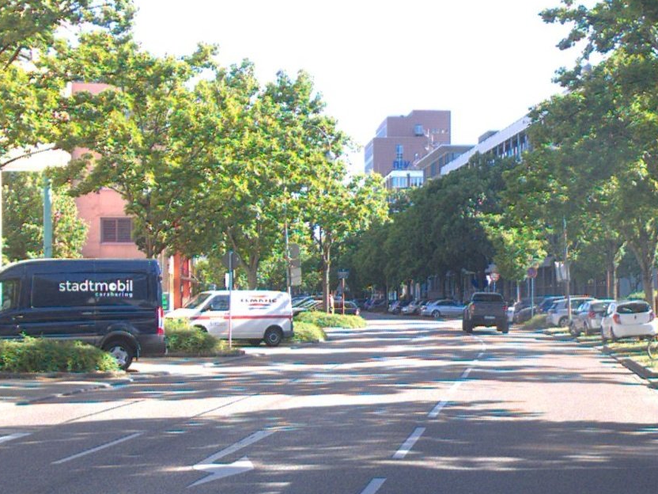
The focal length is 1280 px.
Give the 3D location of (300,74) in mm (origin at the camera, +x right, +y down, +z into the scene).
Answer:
(-1125, -6730, 52692)

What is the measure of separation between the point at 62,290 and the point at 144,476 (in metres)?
17.6

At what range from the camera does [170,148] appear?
1666 inches

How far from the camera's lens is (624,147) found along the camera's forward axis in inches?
1584

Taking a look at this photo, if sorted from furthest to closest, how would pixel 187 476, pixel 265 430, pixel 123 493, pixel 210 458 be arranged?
pixel 265 430, pixel 210 458, pixel 187 476, pixel 123 493

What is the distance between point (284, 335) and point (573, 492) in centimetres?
3780

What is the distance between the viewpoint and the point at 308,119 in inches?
2070

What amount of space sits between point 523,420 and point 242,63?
3948 centimetres

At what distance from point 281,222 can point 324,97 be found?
5228mm

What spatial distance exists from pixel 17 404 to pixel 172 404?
2621 mm

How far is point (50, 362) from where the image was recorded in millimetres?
27289

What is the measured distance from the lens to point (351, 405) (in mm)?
19243

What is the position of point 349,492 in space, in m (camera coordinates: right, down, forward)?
(0.16, 1.87, 10.16)

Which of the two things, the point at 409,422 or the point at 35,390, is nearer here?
the point at 409,422

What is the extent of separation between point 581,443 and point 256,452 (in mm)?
3553

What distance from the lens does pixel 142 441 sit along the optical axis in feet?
49.2

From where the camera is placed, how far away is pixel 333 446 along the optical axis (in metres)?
13.6

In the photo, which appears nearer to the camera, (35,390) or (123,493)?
(123,493)

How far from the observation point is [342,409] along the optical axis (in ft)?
60.9

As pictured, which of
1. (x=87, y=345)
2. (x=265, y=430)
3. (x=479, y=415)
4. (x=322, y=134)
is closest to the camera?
(x=265, y=430)

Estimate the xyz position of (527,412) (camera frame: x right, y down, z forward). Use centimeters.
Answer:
(276, 220, 1763)

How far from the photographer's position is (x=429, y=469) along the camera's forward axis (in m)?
11.6

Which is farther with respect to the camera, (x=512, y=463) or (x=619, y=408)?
(x=619, y=408)
